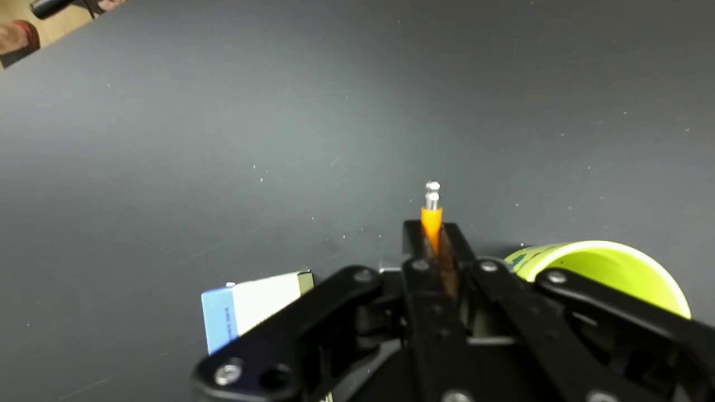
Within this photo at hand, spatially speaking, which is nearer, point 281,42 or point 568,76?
point 568,76

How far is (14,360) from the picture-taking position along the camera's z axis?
34.9 cm

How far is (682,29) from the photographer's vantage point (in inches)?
12.41

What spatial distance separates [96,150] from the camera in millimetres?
363

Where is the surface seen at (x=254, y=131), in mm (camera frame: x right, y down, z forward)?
(-89, -61, 348)

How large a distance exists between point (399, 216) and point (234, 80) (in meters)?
0.185

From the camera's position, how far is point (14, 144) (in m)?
0.374

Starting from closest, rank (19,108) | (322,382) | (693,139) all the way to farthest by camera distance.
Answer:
(322,382) < (693,139) < (19,108)

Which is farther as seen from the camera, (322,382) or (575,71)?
(575,71)

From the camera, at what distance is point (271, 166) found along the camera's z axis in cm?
34.3

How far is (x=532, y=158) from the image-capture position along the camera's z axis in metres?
0.319

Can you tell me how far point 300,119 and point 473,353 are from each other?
0.949ft

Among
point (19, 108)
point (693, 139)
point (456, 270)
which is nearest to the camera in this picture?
point (456, 270)

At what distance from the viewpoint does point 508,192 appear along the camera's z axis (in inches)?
12.51

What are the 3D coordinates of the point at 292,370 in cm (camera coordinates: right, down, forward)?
(-1.4, 3.5, 8.6)

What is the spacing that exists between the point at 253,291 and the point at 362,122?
0.517 ft

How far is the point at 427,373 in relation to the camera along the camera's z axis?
75 mm

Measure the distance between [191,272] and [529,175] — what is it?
11.14 inches

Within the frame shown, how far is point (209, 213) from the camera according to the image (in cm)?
34.5

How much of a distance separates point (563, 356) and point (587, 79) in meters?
0.304

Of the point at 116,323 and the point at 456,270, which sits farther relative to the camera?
the point at 116,323

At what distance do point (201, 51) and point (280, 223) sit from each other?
0.170 metres

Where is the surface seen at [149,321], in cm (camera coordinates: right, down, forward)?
(-17.4, 9.8, 34.0)
